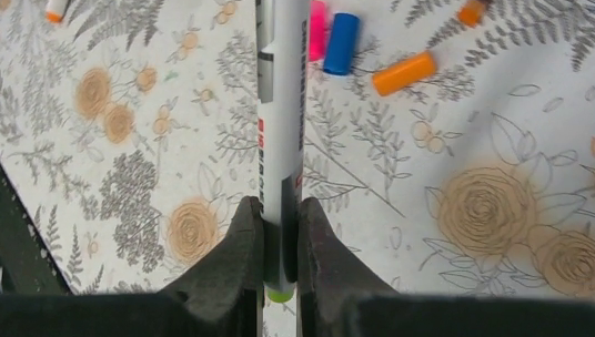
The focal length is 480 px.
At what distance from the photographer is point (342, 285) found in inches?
3.21

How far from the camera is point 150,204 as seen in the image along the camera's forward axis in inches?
12.60

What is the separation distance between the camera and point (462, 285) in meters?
0.223

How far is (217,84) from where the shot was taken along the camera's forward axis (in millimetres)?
304

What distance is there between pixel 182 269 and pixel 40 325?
27.8cm

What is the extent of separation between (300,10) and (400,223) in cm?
16.9

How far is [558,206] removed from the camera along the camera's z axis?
0.208 metres

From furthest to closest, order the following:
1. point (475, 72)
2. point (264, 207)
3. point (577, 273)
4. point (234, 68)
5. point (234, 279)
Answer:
point (234, 68)
point (475, 72)
point (577, 273)
point (264, 207)
point (234, 279)

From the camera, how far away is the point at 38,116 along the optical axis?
391 millimetres

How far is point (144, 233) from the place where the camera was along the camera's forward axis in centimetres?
31.9

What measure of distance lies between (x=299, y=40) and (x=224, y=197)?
0.210 metres

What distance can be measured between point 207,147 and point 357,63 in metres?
0.109

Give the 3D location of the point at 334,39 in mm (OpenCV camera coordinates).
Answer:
(19, -68, 251)

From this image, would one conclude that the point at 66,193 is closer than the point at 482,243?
No

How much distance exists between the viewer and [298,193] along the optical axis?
0.118m

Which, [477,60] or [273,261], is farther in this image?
[477,60]

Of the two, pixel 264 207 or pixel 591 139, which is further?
pixel 591 139

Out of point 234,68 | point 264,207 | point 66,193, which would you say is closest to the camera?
point 264,207

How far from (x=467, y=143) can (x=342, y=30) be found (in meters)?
0.086

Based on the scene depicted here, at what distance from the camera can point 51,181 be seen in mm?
373

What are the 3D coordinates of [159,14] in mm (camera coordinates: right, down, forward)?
(-99, -110, 336)

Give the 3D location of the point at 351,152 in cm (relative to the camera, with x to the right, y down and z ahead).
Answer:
(2.8, -0.9, 25.5)

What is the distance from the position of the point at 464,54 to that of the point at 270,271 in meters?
0.183
